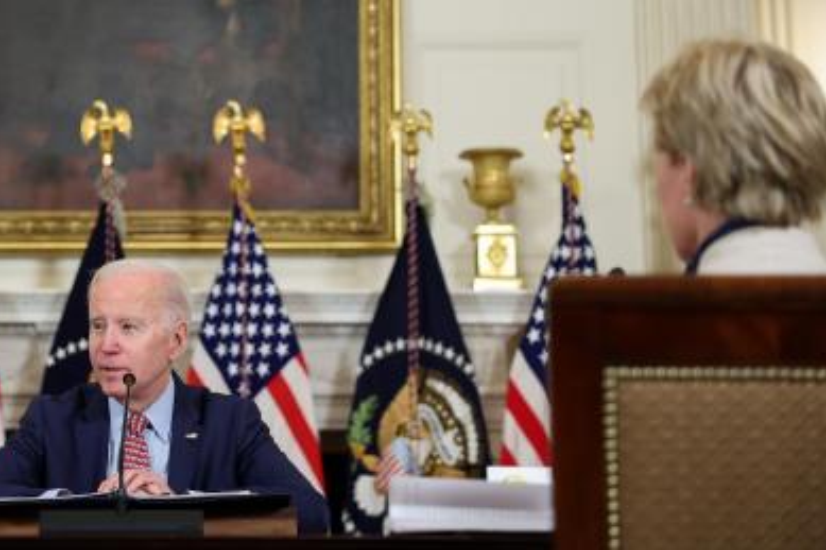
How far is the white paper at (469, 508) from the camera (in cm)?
290.8
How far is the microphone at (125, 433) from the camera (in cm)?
317.0
